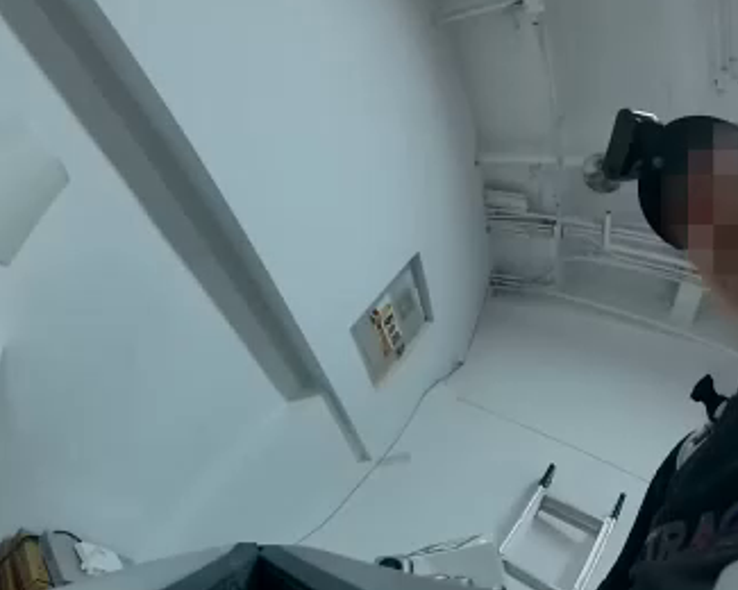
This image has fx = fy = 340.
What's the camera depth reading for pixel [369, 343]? About 5.1 feet
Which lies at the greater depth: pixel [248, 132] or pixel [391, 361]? Pixel [391, 361]
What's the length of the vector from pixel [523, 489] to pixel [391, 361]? About 3.0 feet
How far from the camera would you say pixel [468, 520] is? About 4.7 feet
